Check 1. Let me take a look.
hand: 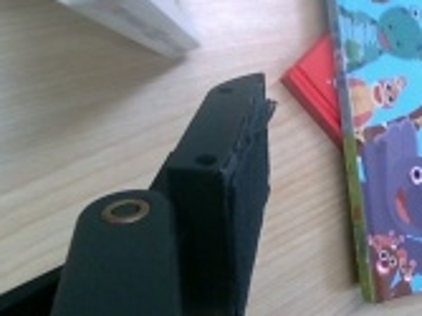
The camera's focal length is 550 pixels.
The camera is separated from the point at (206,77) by 263 mm.
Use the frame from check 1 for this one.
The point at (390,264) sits 262 mm from the camera.
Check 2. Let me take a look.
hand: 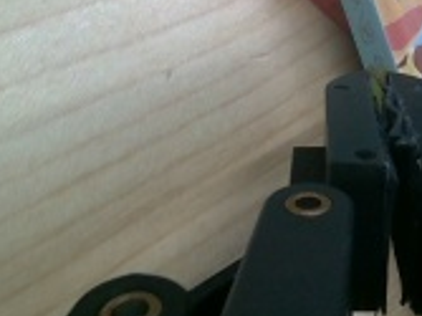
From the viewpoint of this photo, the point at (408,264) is 79 mm away.
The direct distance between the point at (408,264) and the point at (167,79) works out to 59 mm.
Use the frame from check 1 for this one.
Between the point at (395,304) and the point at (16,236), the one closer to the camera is the point at (16,236).
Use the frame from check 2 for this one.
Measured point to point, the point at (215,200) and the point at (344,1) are 52 mm apart.
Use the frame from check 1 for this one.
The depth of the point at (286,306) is 264 mm.
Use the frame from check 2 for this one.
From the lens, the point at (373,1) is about 109 mm away.
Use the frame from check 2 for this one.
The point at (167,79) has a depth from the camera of 111 mm.
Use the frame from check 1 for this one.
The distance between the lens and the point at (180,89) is 258 mm.
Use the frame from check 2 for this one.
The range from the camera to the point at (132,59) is 110 mm.
